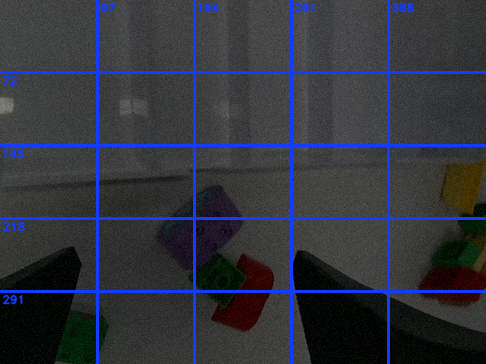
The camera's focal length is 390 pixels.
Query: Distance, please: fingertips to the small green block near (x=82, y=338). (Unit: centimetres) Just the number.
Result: 15.7
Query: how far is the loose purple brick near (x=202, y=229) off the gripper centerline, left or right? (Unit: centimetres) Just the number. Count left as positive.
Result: -0.8
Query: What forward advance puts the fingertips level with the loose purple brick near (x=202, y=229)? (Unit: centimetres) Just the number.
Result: 8.2
